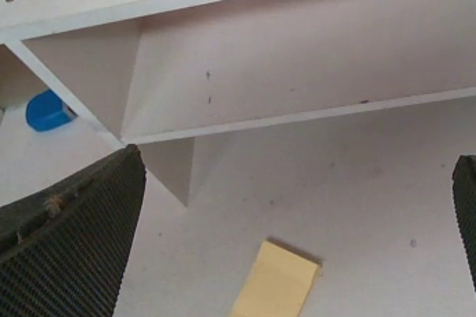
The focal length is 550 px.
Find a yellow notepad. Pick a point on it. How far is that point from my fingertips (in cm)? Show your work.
Where the fingertips would meet: at (298, 164), depth ≈ 14.9 cm
Yellow notepad: at (280, 281), depth ≈ 43.4 cm
Ahead = object depth - fingertip depth = 43.4 - 14.9 = 28.5 cm
Right of the fingertips ≈ -1.8 cm
Down from the fingertips ≈ 12.7 cm
Distance = √(ahead² + right² + down²) = √(28.5² + (-1.8)² + 12.7²) = 31.3 cm
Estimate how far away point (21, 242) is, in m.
0.085
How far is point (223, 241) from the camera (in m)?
0.473
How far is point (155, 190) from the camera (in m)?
0.520
